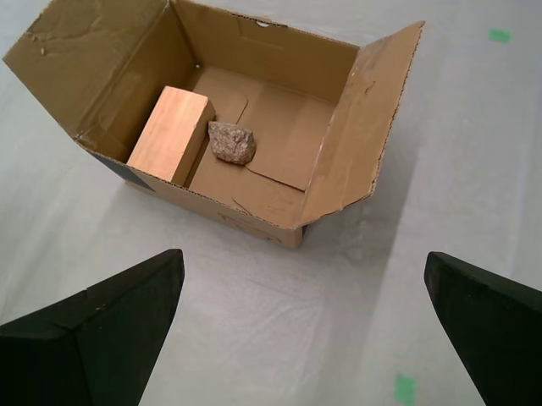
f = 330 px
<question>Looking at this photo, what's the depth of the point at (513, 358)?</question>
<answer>7.2 cm</answer>
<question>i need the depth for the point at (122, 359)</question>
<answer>7.1 cm</answer>
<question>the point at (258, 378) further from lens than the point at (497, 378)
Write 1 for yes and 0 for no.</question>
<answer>1</answer>
